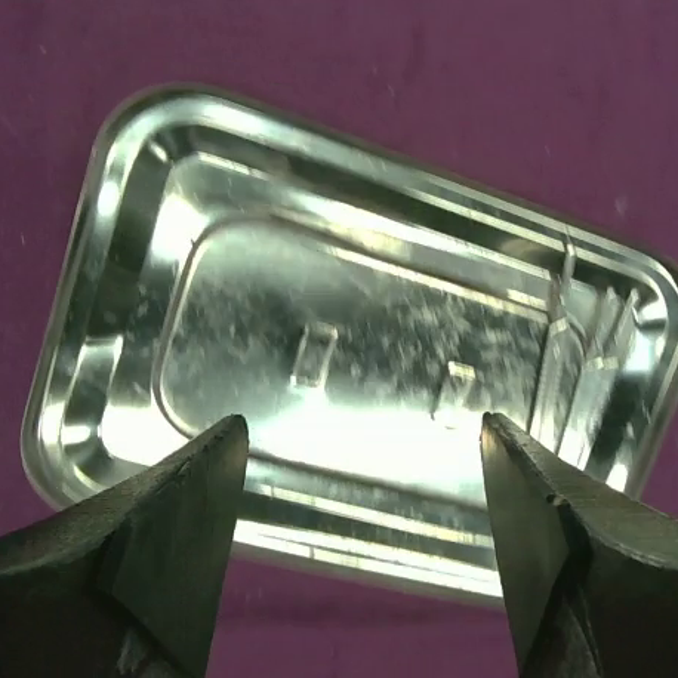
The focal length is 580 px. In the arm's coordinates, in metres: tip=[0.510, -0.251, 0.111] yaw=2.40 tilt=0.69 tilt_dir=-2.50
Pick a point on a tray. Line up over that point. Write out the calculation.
Tray: pixel (267, 270)
Spot straight below the gripper: (341, 353)
Offset right in the picture ≈ -0.028 m
Offset up in the picture ≈ 0.034 m
Picture right, in the arm's axes = (cos(yaw), sin(yaw)) = (cos(2.40), sin(2.40)) = (-0.737, 0.675)
Picture up, in the arm's axes = (-sin(yaw), cos(yaw)) = (-0.675, -0.737)
Move = offset right * picture right + offset up * picture up = -0.028 * (-0.737, 0.675) + 0.034 * (-0.675, -0.737) = (-0.002, -0.044) m
New position = tip + move = (0.510, -0.251) + (-0.002, -0.044) = (0.508, -0.295) m
Length of the move = sqrt((-0.002)^2 + (-0.044)^2) = 0.044 m
Lined up already (within 0.02 m)? 0.044 >= 0.02, so no
